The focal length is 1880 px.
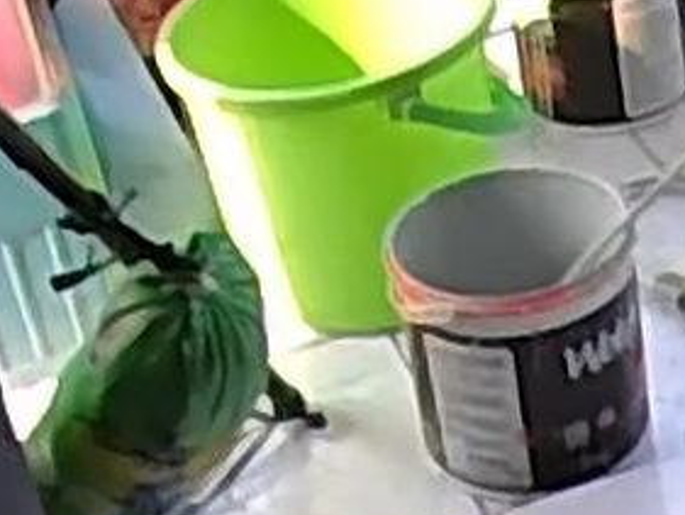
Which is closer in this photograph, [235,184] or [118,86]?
[235,184]

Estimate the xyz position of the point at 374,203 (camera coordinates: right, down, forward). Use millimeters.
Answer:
(24, -41, 1439)

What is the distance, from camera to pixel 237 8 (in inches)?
62.36

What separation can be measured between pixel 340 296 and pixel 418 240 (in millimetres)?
200

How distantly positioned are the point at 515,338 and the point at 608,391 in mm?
94

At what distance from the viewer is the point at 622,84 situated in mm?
1740

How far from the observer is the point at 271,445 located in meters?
1.429

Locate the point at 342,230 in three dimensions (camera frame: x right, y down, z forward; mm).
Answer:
(0, -21, 1458)

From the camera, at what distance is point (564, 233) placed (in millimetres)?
1348

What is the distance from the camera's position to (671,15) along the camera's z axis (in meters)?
1.690

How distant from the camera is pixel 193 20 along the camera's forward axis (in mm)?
1539

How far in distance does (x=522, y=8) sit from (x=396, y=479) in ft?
1.670

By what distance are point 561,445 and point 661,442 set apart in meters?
0.086

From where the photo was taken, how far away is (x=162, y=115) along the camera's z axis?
5.441ft

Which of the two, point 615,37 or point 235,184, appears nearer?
point 235,184

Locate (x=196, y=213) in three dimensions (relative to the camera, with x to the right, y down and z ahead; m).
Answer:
(-0.129, -0.039, 1.661)

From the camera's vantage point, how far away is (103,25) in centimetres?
171.7

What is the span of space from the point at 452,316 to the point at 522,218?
0.134 metres

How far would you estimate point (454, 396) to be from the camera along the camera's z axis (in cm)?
130.0

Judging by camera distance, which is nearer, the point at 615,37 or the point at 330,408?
the point at 330,408

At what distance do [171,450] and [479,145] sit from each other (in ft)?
1.245
